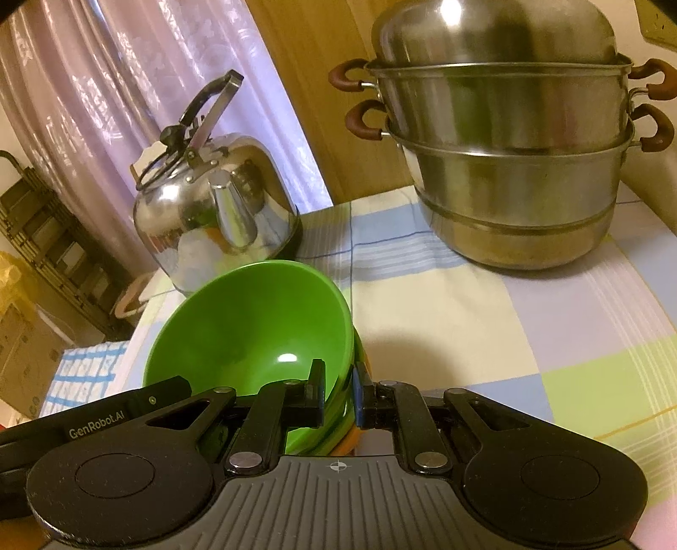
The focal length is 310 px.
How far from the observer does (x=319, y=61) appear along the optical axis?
359 millimetres

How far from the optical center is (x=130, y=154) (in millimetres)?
1241

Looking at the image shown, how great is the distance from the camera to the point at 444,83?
19.5 centimetres

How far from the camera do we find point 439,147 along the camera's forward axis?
245 mm

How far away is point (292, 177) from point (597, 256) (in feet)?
4.340

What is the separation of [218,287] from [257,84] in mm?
1258

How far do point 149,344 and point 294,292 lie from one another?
0.362 meters

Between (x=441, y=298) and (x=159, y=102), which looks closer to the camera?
(x=441, y=298)

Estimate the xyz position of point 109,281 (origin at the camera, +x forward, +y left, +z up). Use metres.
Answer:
(1.821, 1.596, 0.075)

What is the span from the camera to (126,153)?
123.5 cm

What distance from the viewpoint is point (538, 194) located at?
0.704 ft

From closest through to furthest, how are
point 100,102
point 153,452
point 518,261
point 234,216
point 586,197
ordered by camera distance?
point 153,452
point 586,197
point 518,261
point 234,216
point 100,102

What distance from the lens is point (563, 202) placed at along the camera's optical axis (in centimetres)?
21.0

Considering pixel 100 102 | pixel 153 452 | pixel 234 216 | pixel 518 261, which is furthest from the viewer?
pixel 100 102

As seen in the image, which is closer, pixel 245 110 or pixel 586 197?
pixel 586 197

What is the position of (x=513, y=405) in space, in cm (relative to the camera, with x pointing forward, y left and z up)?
(21.7, -14.4, -9.1)

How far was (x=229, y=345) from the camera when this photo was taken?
21.9 cm

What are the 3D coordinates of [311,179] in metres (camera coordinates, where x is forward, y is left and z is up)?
(1.395, 0.116, 0.522)

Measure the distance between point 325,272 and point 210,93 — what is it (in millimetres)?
308

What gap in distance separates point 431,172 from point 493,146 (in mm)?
74

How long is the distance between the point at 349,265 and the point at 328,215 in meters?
0.143

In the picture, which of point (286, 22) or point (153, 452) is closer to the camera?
point (153, 452)

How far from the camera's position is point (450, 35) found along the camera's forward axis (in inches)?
6.59
